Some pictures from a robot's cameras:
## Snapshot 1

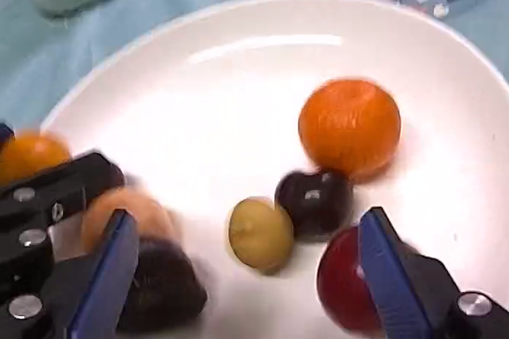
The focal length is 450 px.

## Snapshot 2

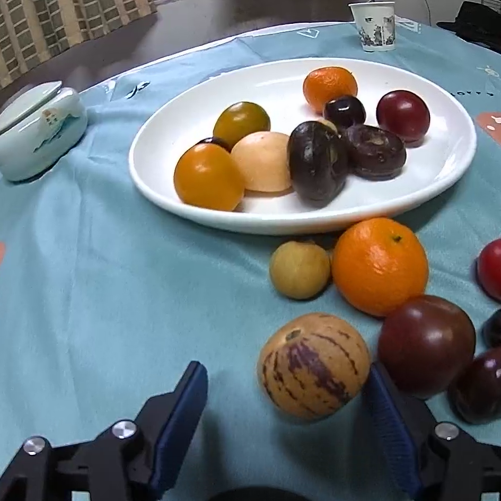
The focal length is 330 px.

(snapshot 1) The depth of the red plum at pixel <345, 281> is 14cm.
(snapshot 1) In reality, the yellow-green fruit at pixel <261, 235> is 3cm wide.
